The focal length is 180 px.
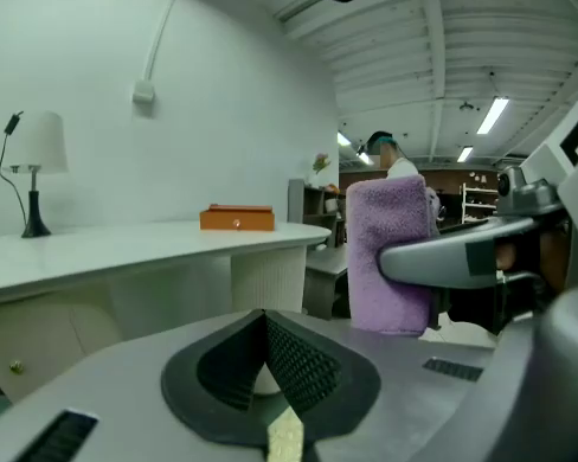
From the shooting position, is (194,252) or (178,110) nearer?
(194,252)

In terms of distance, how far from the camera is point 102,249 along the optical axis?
23.9cm

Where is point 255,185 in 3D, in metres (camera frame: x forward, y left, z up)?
(1.089, 0.208, 0.287)

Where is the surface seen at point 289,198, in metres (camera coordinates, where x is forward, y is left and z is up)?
(1.349, -0.007, 0.247)

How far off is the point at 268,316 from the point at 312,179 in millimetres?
1510

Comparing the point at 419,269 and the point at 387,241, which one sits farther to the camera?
the point at 387,241

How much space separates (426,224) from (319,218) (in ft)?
5.400

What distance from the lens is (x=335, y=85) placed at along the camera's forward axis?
83.12 inches

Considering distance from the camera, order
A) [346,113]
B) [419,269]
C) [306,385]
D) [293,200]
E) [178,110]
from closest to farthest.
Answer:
[306,385] → [419,269] → [178,110] → [293,200] → [346,113]

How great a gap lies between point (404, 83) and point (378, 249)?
3047 millimetres

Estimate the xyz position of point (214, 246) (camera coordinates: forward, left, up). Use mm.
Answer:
(347, 151, -34)

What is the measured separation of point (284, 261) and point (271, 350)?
48.5cm

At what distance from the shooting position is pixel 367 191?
134 mm

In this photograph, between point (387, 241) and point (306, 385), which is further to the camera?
point (387, 241)

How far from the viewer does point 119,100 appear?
17.10 inches

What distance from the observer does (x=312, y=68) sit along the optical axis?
147.0 cm

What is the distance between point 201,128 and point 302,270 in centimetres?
82.7

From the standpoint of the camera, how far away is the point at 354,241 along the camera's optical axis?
138 mm

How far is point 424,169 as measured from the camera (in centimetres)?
453.9

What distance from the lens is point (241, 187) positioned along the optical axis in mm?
1005

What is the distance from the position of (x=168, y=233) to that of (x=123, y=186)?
1.259 feet

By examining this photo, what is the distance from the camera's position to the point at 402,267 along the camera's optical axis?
117 millimetres

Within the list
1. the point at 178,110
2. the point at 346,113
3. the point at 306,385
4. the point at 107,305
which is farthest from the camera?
the point at 346,113
